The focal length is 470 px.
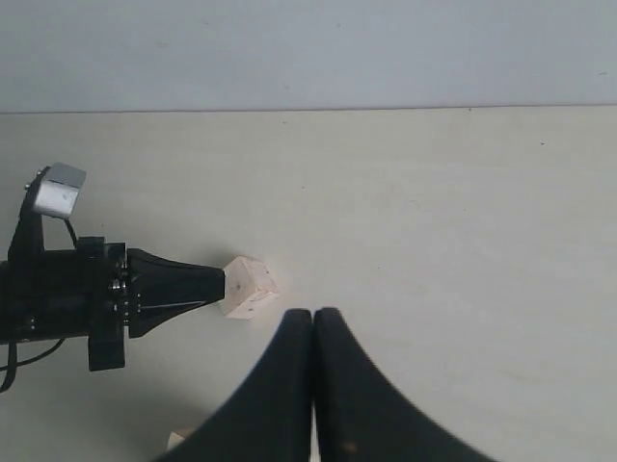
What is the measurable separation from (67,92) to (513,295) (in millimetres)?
555

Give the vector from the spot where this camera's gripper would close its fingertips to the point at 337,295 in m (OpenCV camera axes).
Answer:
(0.025, 0.038, 0.290)

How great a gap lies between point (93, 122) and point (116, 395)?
0.358 m

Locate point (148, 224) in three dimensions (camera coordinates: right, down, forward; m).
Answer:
(-0.181, 0.014, 0.547)

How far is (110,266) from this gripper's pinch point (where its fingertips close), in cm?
24.7

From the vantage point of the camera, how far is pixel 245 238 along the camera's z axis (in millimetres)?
475

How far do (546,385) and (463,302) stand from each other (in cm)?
7.5

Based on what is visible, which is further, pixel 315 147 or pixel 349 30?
pixel 315 147

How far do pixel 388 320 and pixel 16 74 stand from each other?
0.523 meters

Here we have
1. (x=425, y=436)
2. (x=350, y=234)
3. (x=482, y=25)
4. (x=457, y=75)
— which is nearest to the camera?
(x=425, y=436)

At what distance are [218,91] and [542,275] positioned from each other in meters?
0.343

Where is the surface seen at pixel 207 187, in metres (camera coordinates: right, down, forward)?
(-0.108, -0.027, 0.518)

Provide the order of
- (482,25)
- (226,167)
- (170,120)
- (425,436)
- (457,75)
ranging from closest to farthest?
1. (425,436)
2. (482,25)
3. (457,75)
4. (226,167)
5. (170,120)

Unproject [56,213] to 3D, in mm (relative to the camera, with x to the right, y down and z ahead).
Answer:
(-166, 1, 317)

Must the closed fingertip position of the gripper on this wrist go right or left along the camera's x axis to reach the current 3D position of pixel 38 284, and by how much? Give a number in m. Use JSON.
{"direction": "left", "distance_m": 0.177}

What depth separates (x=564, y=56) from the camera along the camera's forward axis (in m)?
0.310

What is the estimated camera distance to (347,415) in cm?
7.2

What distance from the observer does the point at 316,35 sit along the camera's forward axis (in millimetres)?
348

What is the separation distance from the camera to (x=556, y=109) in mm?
365

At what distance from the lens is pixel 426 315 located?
1.214 feet

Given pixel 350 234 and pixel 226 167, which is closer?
pixel 350 234

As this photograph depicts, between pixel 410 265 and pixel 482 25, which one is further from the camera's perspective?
pixel 410 265

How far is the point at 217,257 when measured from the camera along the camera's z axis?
1.593 feet

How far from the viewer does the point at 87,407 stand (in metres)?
0.516

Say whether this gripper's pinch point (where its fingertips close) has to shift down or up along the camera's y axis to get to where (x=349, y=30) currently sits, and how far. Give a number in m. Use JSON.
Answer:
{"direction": "up", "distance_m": 0.161}

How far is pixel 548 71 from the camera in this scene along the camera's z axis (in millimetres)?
330

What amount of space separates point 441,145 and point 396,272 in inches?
4.47
